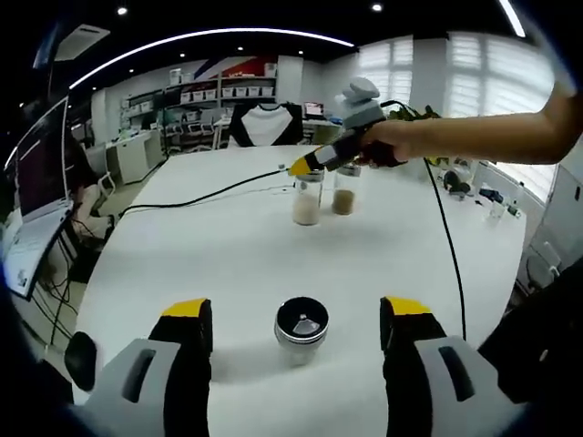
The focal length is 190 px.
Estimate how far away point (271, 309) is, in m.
0.233
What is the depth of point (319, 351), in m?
0.184
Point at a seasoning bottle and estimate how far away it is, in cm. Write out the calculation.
Location: (347, 179)
Opposite edges: (334, 187), (356, 190)
Span in pixels = √((356 − 334)² + (190 − 187)²) = 22 px
Actual span ≈ 5.0 cm
Distance from the camera = focal length × actual span ÷ span in pixels = 190 × 5.0 ÷ 22 = 43.2 cm
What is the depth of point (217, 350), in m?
0.171
